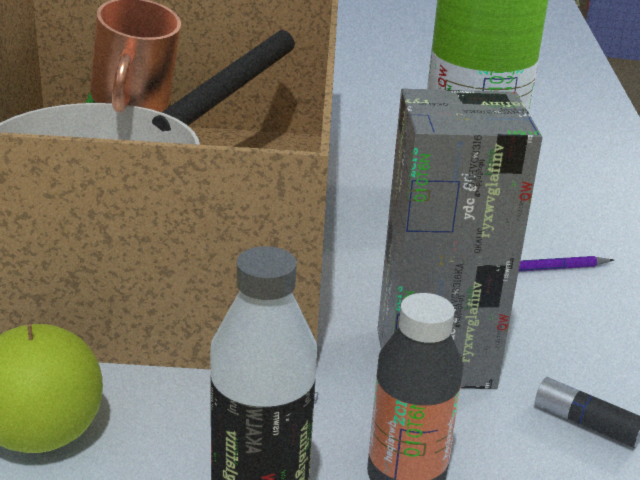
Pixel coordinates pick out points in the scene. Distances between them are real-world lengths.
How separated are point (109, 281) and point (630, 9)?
3.319 meters

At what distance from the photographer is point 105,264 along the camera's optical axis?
2.194 feet

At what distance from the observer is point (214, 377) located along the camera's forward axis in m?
0.530

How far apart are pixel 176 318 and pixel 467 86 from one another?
30.5 cm

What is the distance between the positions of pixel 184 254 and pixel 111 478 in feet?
0.485

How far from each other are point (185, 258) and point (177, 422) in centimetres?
10.7

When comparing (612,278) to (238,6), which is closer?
(612,278)

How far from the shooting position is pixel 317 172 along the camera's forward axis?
629 millimetres

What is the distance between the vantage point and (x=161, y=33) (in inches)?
34.83

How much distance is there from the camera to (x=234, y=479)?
55.0 cm

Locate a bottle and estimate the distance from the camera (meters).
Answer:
(416, 394), 0.570 meters

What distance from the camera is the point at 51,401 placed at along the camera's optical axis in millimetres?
591

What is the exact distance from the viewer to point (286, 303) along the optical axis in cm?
51.2

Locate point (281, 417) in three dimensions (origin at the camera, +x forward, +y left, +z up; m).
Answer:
(0.526, 0.020, -0.092)

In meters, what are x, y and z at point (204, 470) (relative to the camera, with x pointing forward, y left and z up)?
(0.624, 0.071, -0.141)

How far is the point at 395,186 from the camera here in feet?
2.234

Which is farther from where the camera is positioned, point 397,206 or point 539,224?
point 539,224
